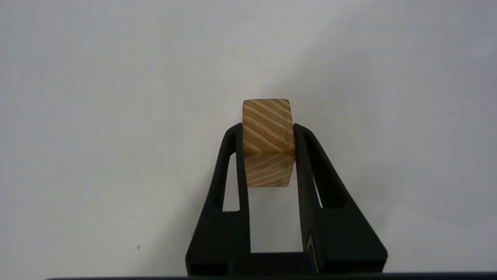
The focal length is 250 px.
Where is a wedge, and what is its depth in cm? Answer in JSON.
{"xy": [267, 142], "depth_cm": 11.9}
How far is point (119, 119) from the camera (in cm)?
15.7
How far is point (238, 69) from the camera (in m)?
0.151
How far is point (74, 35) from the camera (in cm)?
15.2
